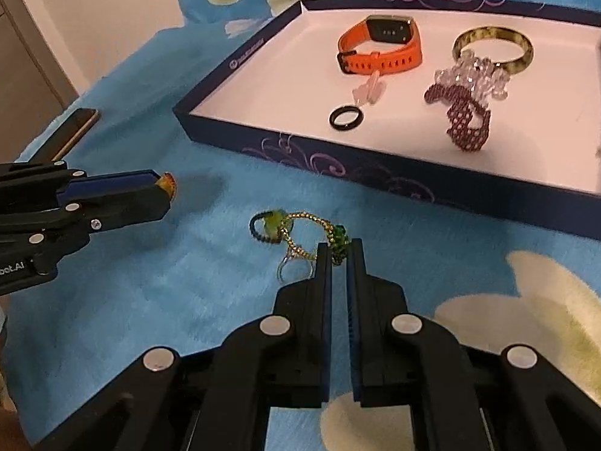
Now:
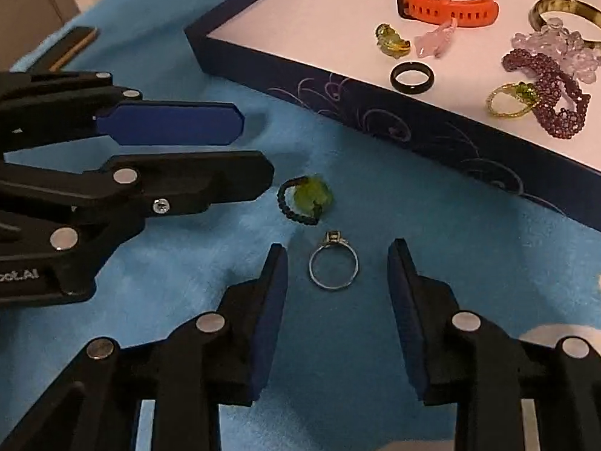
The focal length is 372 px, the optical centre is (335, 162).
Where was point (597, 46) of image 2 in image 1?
[511, 65]
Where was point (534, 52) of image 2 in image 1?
[448, 85]
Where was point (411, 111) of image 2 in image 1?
[343, 152]
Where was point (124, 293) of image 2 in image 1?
[149, 311]
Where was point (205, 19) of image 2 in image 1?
[187, 99]
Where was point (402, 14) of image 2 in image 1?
[344, 71]
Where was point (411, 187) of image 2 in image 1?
[349, 208]
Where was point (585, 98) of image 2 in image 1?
[488, 115]
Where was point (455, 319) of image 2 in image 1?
on the gripper
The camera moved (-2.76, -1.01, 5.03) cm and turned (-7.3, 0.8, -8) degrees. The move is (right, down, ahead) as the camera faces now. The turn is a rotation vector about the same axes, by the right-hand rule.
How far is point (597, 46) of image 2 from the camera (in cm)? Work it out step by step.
Same point in image 1: (511, 65)
Lens distortion: too large to triangulate
Depth by eye ~ 17.1 cm
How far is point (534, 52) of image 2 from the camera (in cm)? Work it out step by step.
Same point in image 1: (448, 85)
Lens distortion: too large to triangulate
Depth by eye ~ 17.5 cm
